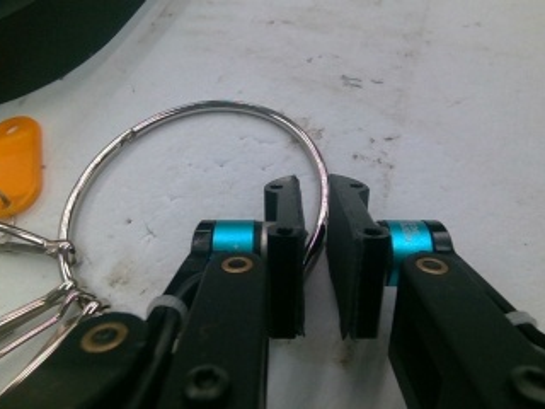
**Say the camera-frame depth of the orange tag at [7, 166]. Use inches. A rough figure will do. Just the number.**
5

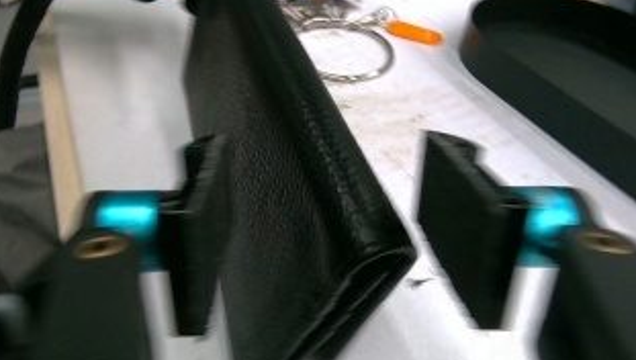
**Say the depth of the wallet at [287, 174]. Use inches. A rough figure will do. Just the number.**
5

